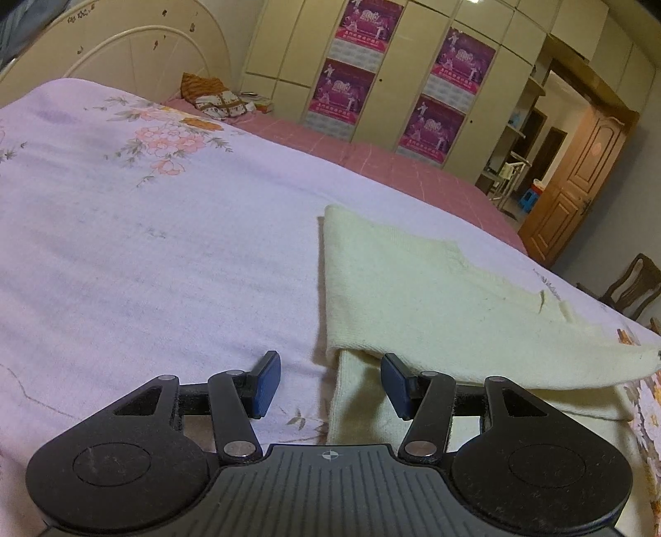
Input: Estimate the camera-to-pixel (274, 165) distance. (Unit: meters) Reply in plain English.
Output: Close to 0.300 m.
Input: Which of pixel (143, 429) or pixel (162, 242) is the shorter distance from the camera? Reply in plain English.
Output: Pixel (143, 429) is closer to the camera.
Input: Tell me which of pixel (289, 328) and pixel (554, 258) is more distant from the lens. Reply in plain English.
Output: Pixel (554, 258) sits farther back.
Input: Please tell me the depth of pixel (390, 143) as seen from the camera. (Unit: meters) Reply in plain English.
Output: The camera is 2.248 m from pixel (390, 143).
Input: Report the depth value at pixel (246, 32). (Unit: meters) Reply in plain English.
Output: Approximately 1.614 m.
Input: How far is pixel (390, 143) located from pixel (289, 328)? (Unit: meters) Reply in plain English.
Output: Approximately 2.435 m.
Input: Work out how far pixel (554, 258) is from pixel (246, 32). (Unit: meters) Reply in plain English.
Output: It comes to 3.266 m.
